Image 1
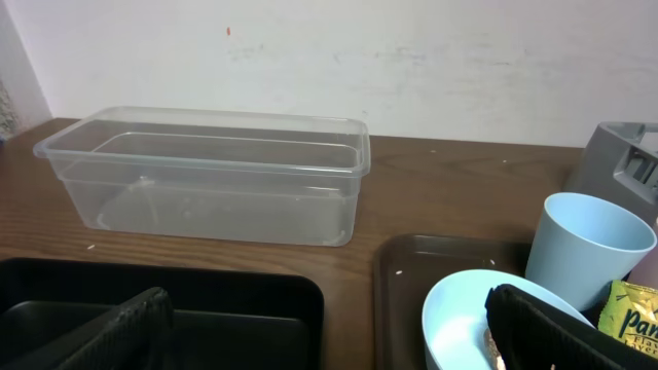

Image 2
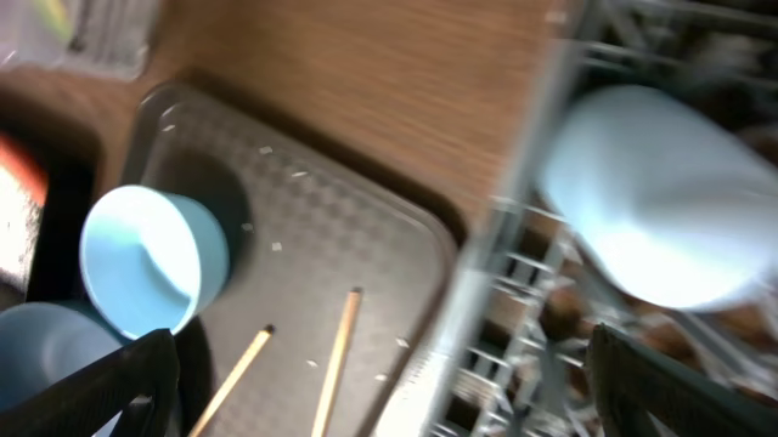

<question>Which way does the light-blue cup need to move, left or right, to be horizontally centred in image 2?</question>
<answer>right</answer>
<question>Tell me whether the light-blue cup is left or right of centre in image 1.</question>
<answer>right</answer>
